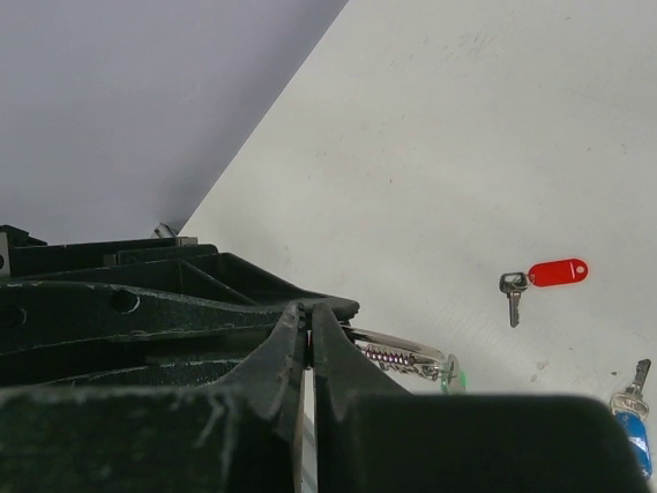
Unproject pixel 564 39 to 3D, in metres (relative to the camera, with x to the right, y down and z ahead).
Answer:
(0.256, -0.225, 0.499)

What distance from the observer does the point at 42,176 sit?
64.5 centimetres

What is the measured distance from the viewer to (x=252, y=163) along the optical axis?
71.7cm

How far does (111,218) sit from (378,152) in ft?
1.522

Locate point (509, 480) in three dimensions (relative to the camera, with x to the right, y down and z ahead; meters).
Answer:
(0.012, 0.016, 0.030)

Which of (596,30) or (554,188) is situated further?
(596,30)

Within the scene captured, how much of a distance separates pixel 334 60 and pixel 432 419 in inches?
28.78

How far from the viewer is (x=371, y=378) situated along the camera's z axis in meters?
0.085

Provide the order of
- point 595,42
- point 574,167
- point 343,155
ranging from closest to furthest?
1. point 574,167
2. point 595,42
3. point 343,155

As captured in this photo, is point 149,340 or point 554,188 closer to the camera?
point 149,340

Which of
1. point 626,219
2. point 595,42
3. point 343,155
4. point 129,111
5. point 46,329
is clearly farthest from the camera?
point 129,111

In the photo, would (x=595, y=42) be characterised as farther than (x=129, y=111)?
No

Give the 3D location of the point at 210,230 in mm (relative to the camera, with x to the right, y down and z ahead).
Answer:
(-189, -26, 714)

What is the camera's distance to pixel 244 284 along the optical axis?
0.639ft

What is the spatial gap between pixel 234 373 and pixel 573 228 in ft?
1.373

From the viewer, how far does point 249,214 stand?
67.7cm

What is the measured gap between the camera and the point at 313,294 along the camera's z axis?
0.177 meters

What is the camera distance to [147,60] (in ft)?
2.150

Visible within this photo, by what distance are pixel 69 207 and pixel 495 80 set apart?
0.636 meters

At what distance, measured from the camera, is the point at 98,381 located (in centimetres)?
14.4

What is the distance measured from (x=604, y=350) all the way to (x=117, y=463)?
0.427 meters

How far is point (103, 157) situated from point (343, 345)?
2.298 ft

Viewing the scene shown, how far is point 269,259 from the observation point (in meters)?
0.620
